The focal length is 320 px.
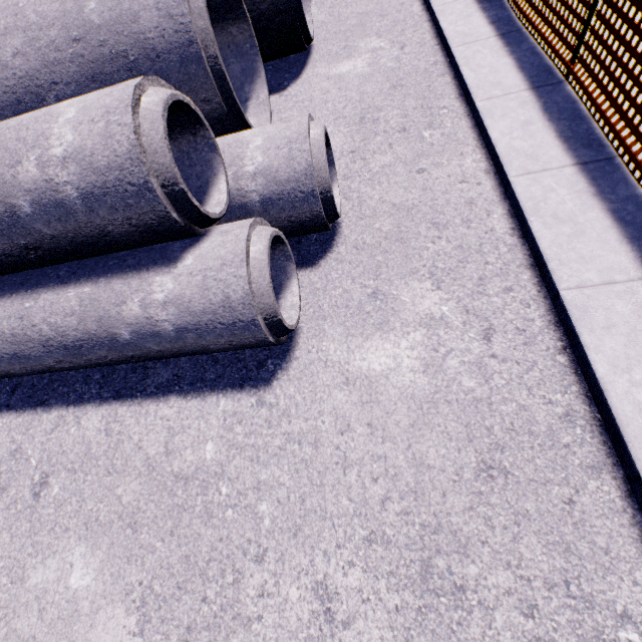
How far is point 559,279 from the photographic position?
243 centimetres

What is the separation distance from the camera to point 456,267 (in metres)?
2.85

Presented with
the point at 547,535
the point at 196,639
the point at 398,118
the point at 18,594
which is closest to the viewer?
the point at 547,535

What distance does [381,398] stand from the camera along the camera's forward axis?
8.14ft

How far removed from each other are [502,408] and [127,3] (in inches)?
183

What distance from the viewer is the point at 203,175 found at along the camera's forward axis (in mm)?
2754

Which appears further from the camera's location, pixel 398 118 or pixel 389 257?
pixel 398 118

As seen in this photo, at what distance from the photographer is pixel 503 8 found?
170 inches

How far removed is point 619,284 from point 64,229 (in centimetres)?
394

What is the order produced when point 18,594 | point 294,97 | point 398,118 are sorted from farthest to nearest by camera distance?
point 294,97 → point 398,118 → point 18,594

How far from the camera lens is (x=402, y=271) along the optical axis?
2.96 metres

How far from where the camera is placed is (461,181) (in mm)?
3293

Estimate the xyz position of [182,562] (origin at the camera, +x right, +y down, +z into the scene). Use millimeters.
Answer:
(-989, 1717, 2285)

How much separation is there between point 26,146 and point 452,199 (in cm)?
339

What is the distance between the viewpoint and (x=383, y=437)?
2350mm

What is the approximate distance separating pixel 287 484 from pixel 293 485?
0.16 ft

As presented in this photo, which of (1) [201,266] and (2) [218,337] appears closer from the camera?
(1) [201,266]

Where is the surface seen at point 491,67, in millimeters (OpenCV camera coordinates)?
(2011, -2996, 3797)

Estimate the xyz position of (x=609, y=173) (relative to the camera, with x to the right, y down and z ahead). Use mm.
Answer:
(2478, -1271, 2758)

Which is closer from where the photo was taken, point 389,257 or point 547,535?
point 547,535

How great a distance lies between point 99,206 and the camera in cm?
208

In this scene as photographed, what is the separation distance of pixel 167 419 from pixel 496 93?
479 cm

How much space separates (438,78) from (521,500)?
4.80 m
